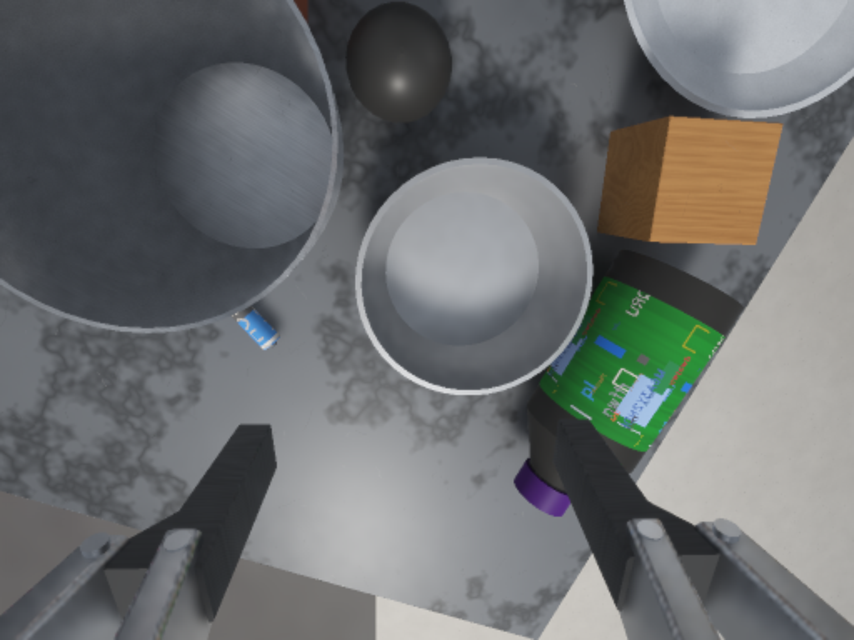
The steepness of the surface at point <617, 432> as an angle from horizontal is 8 degrees.
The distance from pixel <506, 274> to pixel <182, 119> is 16.7 cm.
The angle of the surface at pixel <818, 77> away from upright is 59 degrees.
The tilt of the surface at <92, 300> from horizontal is 89 degrees.
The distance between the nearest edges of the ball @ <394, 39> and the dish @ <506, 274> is 2.1 cm.
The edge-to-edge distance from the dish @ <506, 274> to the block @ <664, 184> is 2.0 cm.
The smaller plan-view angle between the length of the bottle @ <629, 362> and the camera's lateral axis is 62 degrees.
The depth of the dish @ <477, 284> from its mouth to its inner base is 3.3 cm.
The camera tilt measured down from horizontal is 73 degrees.
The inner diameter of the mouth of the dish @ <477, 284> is 10.2 cm.
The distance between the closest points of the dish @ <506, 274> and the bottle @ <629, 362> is 0.4 cm.
